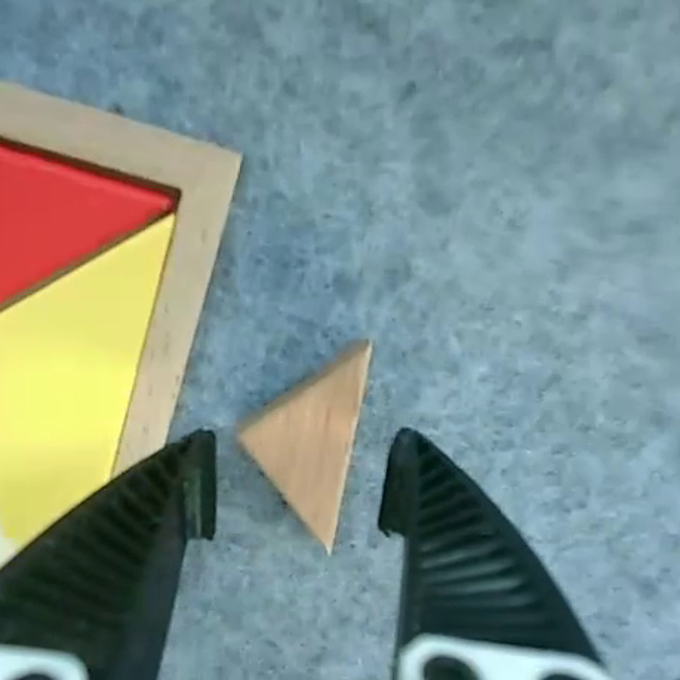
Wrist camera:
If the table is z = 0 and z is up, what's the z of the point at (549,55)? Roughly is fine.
0 centimeters
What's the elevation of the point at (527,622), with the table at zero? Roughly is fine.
7 centimeters
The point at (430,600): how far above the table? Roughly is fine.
7 centimeters
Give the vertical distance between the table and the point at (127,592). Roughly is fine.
7 centimeters
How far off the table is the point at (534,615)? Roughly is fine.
7 centimeters
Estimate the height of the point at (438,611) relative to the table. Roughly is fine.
7 centimeters
